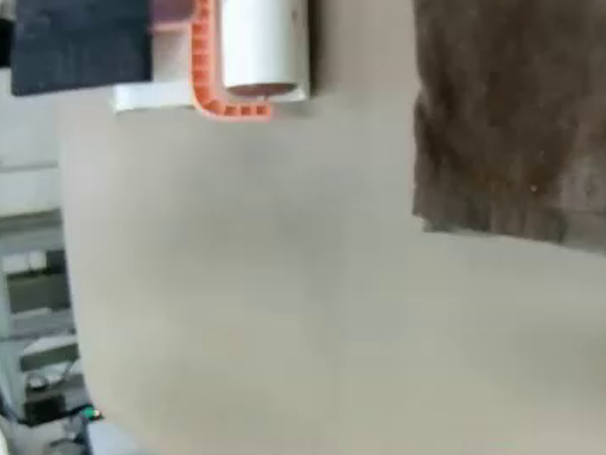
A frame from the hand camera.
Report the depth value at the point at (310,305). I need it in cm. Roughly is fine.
40 cm or so.
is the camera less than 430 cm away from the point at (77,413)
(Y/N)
Y.
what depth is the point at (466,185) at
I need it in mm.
About 277 mm.
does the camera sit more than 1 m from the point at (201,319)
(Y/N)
N.
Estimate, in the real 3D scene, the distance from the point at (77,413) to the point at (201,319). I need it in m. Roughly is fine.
Around 1.77 m, point to point.
